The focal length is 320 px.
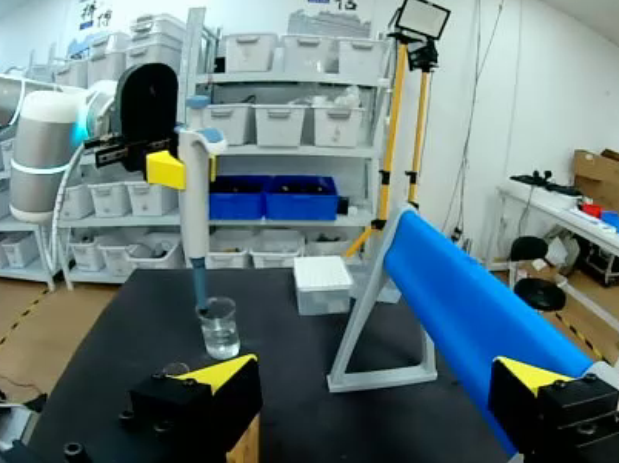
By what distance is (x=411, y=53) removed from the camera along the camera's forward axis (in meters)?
1.722

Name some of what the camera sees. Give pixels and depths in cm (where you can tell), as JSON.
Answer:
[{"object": "small clear glass beaker", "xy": [219, 329]}, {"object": "white tip box", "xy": [324, 282], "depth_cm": 60.5}]

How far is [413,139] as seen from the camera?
2.263 m

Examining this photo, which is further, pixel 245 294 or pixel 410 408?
pixel 245 294

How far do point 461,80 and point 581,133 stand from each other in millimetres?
1521

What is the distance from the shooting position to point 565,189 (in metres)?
1.663

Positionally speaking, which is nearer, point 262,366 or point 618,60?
point 262,366

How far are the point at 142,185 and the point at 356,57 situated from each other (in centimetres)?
145.9

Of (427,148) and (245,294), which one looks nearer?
(245,294)

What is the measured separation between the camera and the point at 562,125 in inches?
89.65

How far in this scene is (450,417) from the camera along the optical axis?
1.165ft

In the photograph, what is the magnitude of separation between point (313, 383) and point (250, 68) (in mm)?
1684

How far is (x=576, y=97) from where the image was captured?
2.175 m

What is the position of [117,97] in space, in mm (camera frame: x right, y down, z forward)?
(-208, -138, 277)

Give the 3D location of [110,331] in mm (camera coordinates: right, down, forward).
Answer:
(-404, 184, 531)

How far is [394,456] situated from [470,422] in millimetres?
120

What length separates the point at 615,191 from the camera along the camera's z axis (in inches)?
76.64

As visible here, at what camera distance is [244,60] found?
1.618 meters
